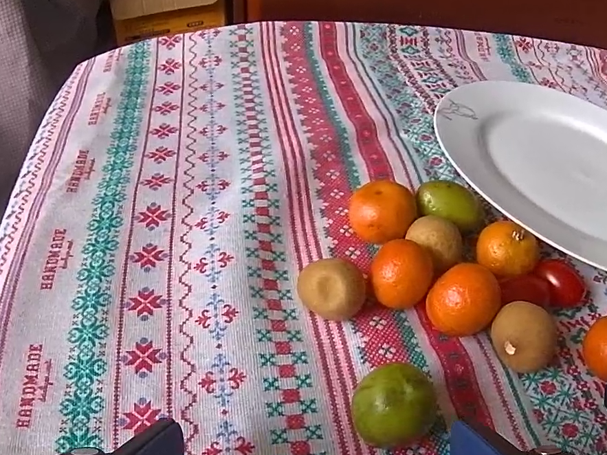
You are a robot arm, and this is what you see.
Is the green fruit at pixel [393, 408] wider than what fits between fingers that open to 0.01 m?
yes
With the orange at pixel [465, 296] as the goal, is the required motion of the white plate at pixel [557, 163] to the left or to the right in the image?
left
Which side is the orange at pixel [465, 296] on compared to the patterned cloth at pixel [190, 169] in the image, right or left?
right
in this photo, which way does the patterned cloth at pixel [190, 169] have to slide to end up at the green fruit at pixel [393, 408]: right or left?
right
